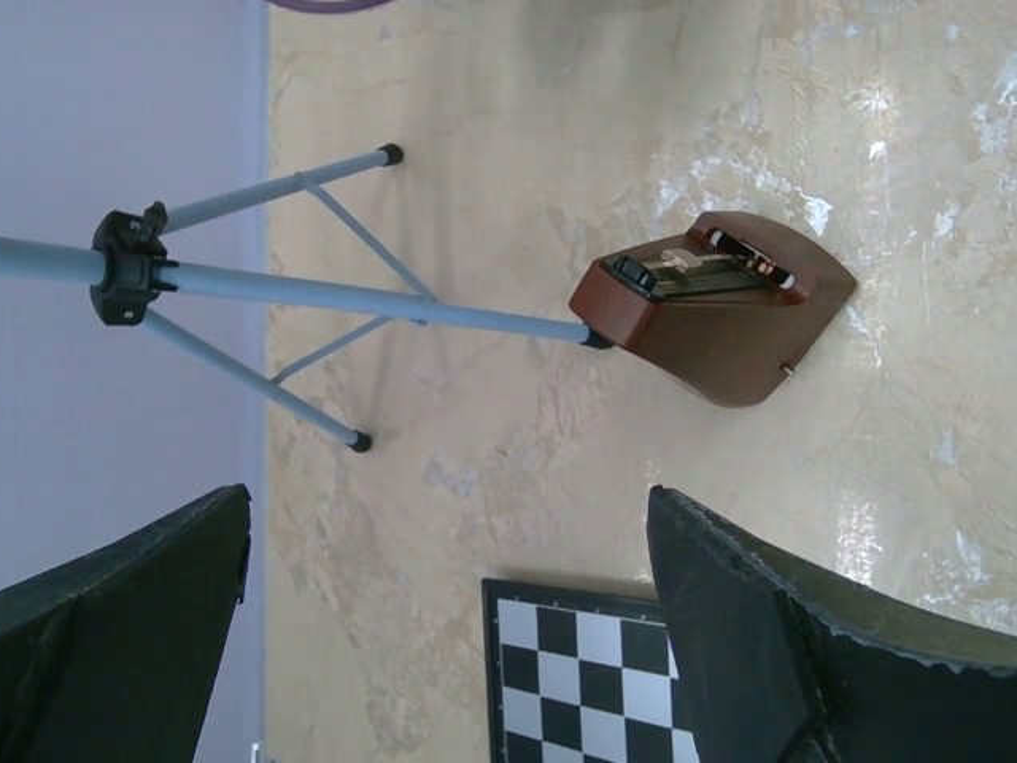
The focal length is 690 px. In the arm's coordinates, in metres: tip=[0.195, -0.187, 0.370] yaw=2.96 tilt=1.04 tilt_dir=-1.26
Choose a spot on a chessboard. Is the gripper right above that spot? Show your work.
Chessboard: at (582, 671)
Where the gripper would land: (816, 437)
Error right in the image ≈ -0.156 m
Error up in the image ≈ -0.180 m
Image right, in the arm's axes = (cos(yaw), sin(yaw)) = (cos(2.96), sin(2.96)) = (-0.984, 0.181)
Image up, in the arm's axes = (-sin(yaw), cos(yaw)) = (-0.181, -0.984)
Move = error right × image right + error up × image up = -0.156 × (-0.984, 0.181) + (-0.180) × (-0.181, -0.984) = (0.186, 0.149) m
Goal = tip + move = (0.195, -0.187) + (0.186, 0.149) = (0.381, -0.038) m
Length of the move = √(0.186² + 0.149²) = 0.238 m
Lined up (within 0.02 m)? 0.238 ≥ 0.02, so no
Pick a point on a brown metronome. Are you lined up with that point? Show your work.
Brown metronome: at (717, 301)
Where the gripper would land: (816, 437)
Error right in the image ≈ -0.013 m
Error up in the image ≈ 0.070 m
Image right, in the arm's axes = (cos(yaw), sin(yaw)) = (cos(2.96), sin(2.96)) = (-0.984, 0.181)
Image up, in the arm's axes = (-sin(yaw), cos(yaw)) = (-0.181, -0.984)
Move = error right × image right + error up × image up = -0.013 × (-0.984, 0.181) + 0.070 × (-0.181, -0.984) = (0.000, -0.071) m
Goal = tip + move = (0.195, -0.187) + (0.000, -0.071) = (0.195, -0.258) m
Length of the move = √(0.000² + (-0.071)²) = 0.071 m
Lined up (within 0.02 m)? 0.071 ≥ 0.02, so no
